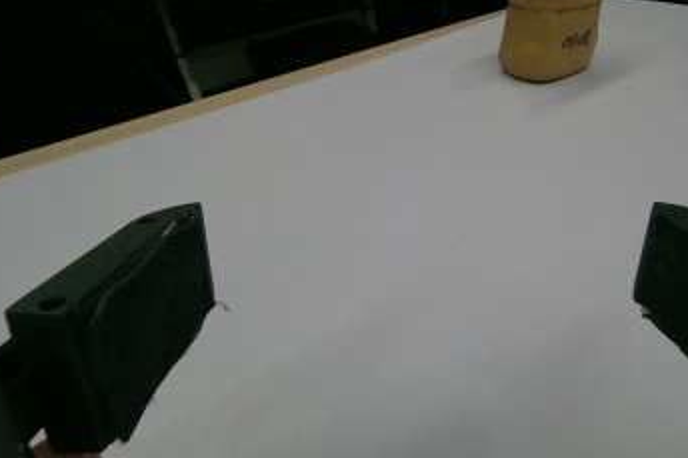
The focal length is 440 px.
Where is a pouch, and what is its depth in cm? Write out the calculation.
Position in the image: (553, 27)
Endpoints: (506, 19), (596, 35)
Size in pixels = √((596 − 506)² + (35 − 19)²) = 91 px
Real size ≈ 7.8 cm
Distance = focal length × real size ÷ size in pixels = 440 × 7.8 ÷ 91 = 37.7 cm
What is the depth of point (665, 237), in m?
0.085
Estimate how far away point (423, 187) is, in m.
0.274
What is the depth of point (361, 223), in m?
0.251
